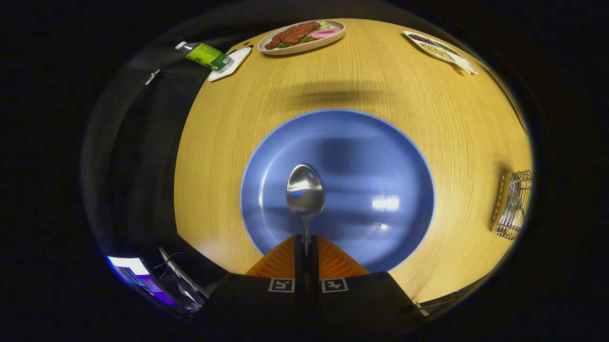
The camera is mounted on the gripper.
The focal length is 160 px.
Given pixel <301, 71> and the pale wooden table located at <380, 85>, return the one farther from the camera.
(A) the pale wooden table located at <380, 85>
(B) pixel <301, 71>
B

Depth check: which is nearer the camera, pixel <306, 72> or pixel <349, 117>?
(A) pixel <306, 72>
(B) pixel <349, 117>
B

distance camera pixel <409, 268>
(A) 130 mm
(B) 68 mm
(C) 35 mm
A

